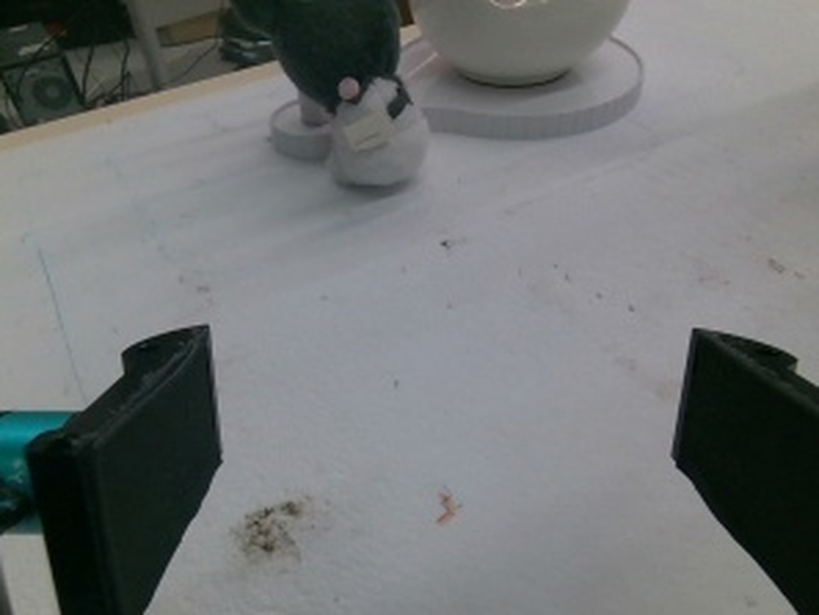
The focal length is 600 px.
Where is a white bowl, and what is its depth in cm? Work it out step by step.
Location: (511, 42)
Edges: (431, 42), (602, 42)
Span in the image = 602 − 431 = 171 px
Real span ≈ 10.1 cm
Distance from the camera = focal length × real span / span in the image = 600 × 10.1 / 171 = 35.4 cm
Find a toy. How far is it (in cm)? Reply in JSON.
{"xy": [335, 34], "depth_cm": 27.4}
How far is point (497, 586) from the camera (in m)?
0.171
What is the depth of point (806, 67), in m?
0.407
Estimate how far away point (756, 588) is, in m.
0.167
